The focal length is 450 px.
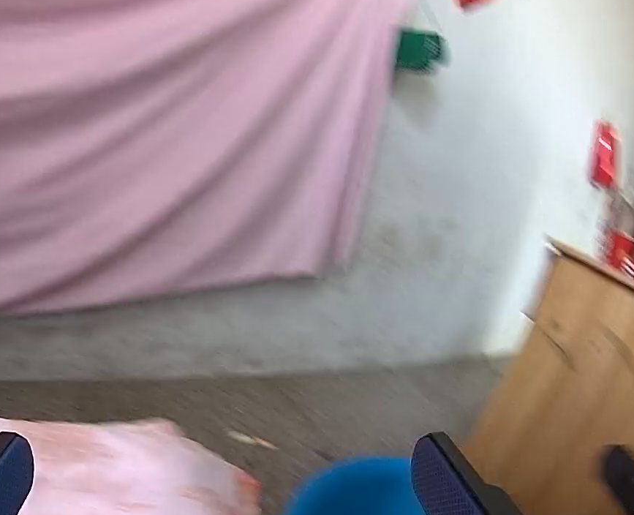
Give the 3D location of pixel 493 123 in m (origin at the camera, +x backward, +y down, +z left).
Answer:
(-1.645, -0.537, -0.722)

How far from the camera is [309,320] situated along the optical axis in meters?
1.430

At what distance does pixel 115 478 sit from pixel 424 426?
132.8 cm

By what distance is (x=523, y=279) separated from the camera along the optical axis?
219.4cm

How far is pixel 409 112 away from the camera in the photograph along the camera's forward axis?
137.6 centimetres

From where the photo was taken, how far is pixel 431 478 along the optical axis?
0.317ft

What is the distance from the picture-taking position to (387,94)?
4.277ft

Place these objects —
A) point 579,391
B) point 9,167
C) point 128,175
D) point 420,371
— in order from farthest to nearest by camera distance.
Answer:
point 420,371 → point 128,175 → point 9,167 → point 579,391

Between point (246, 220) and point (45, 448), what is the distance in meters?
0.864

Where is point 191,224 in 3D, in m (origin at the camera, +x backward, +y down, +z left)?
(-1.017, -0.080, 0.290)

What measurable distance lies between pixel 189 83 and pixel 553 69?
1776mm

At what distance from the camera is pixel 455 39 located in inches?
55.07

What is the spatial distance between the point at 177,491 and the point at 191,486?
15 millimetres

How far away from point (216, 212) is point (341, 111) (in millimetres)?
430

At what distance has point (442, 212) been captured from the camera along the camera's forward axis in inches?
63.93

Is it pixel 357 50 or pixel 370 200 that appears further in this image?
pixel 370 200

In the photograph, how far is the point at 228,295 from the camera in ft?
4.009

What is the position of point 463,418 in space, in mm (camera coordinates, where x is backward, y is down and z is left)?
(-1548, 574, -573)

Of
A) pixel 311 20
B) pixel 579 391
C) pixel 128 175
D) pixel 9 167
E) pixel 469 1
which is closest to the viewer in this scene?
pixel 579 391

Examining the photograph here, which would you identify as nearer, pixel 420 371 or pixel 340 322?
pixel 340 322

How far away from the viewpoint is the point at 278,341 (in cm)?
138.3

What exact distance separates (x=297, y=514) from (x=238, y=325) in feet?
3.209

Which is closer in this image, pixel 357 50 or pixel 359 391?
pixel 357 50
